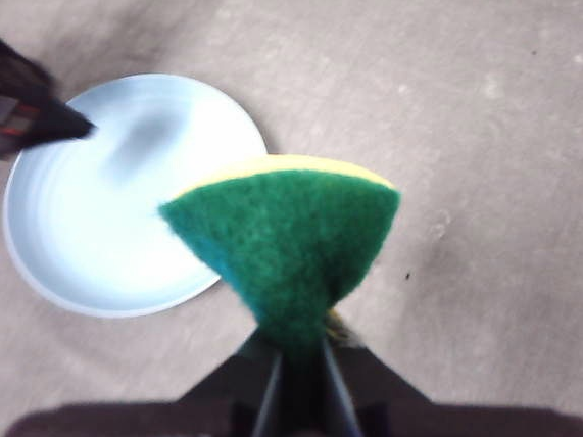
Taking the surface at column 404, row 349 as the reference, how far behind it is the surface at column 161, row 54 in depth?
10.8 centimetres.
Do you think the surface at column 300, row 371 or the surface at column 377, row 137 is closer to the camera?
The surface at column 300, row 371.
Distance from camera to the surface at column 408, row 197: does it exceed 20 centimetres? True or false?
True.
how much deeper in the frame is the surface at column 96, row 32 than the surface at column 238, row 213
34.3 centimetres.
